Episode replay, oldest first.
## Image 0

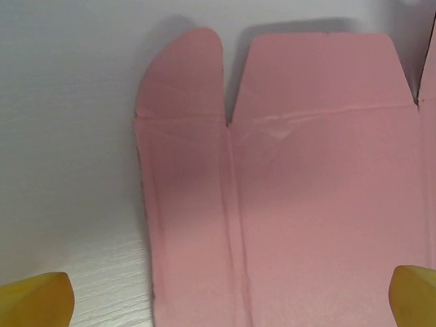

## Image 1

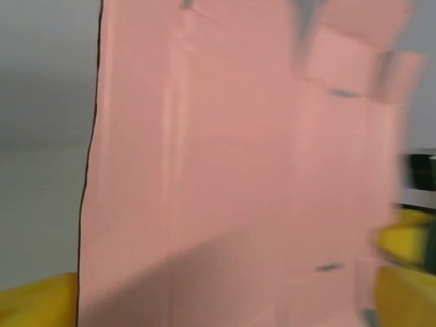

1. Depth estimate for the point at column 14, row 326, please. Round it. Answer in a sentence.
The point at column 14, row 326 is at a depth of 7cm.
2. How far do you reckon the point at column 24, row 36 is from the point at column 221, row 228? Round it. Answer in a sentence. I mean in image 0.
The point at column 24, row 36 and the point at column 221, row 228 sit about 10cm from each other.
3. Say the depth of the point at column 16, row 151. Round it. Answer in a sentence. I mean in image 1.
The point at column 16, row 151 sits 57cm from the camera.
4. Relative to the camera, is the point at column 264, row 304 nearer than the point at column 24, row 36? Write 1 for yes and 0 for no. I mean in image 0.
0
